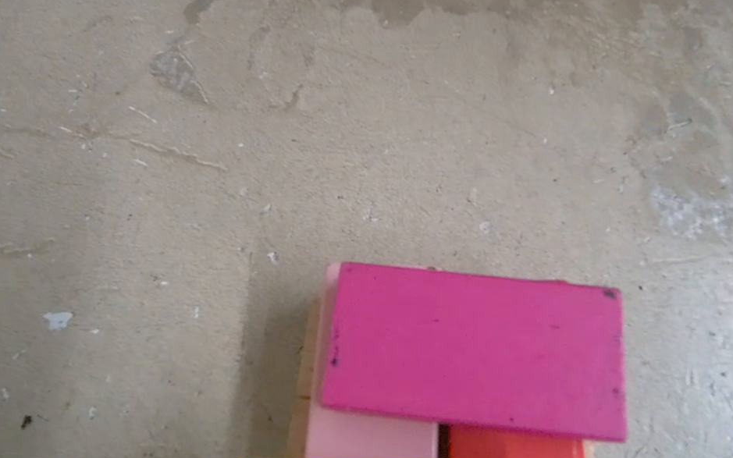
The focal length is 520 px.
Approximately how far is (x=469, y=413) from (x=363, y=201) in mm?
81

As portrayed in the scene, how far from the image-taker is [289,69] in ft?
0.622

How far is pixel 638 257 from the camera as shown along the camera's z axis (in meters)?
0.152

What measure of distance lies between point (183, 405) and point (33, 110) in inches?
4.57

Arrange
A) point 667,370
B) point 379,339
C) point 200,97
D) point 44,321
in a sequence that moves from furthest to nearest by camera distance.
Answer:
point 200,97 → point 44,321 → point 667,370 → point 379,339

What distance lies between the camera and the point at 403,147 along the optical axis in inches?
6.83

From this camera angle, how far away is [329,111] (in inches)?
7.15

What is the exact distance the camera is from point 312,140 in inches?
7.03

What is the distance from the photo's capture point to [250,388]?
15.3 centimetres

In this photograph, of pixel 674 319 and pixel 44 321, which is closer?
pixel 674 319

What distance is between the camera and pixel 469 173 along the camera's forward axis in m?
0.168

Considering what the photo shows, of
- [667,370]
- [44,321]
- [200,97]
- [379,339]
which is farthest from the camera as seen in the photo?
[200,97]

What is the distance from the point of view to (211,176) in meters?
0.178

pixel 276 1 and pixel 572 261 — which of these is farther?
pixel 276 1

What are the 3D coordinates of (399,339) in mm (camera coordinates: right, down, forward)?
(7, 21, 109)

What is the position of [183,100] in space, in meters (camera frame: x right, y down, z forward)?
(-0.063, -0.042, 0.190)

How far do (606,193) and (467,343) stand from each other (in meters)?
0.083

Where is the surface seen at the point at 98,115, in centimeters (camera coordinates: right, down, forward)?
(-9.3, -3.7, 19.2)

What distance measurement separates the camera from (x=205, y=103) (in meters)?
0.189

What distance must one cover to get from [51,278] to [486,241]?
13.6 cm

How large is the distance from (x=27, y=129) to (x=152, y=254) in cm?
6.9
